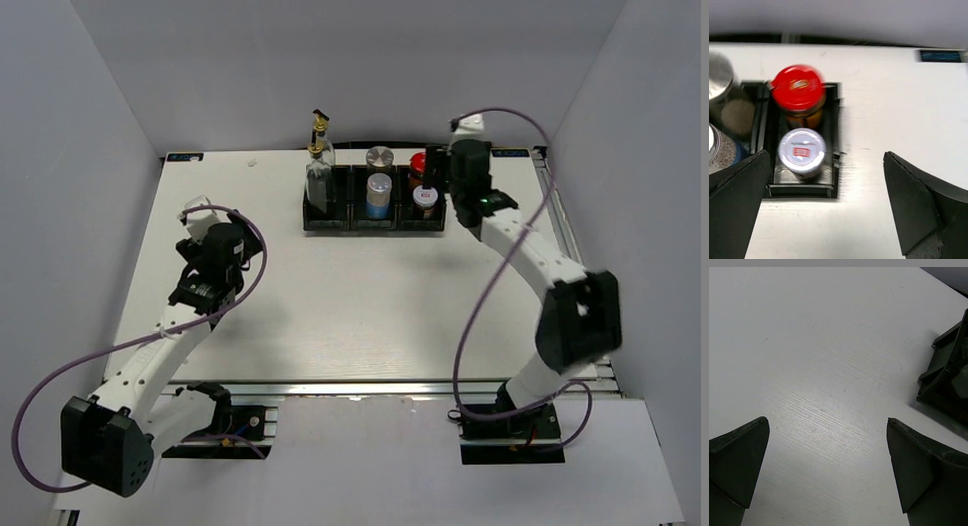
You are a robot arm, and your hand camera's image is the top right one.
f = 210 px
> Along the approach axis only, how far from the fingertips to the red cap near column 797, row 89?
About 12.2 cm along the axis.
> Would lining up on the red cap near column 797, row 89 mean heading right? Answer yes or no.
no
